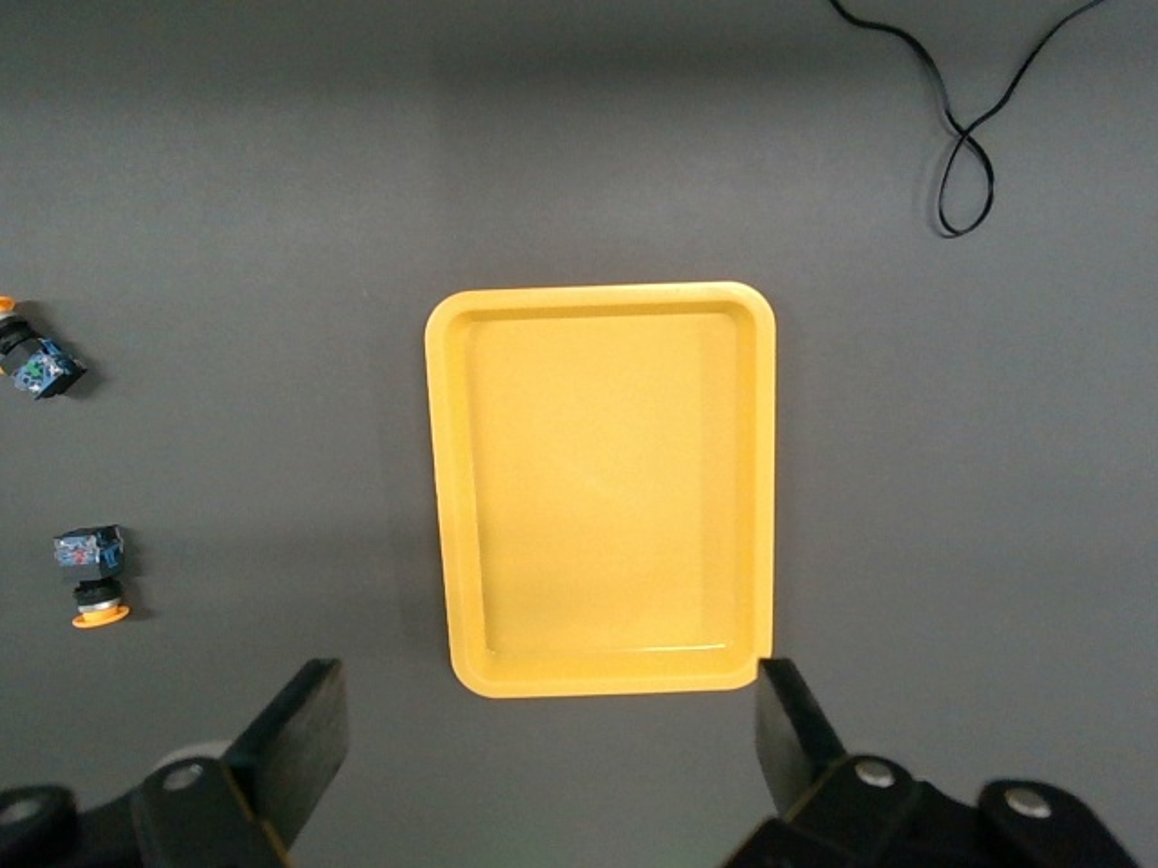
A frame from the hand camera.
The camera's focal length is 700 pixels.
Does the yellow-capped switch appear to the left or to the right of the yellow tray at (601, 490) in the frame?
Left.
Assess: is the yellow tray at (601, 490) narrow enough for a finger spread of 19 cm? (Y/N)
N.
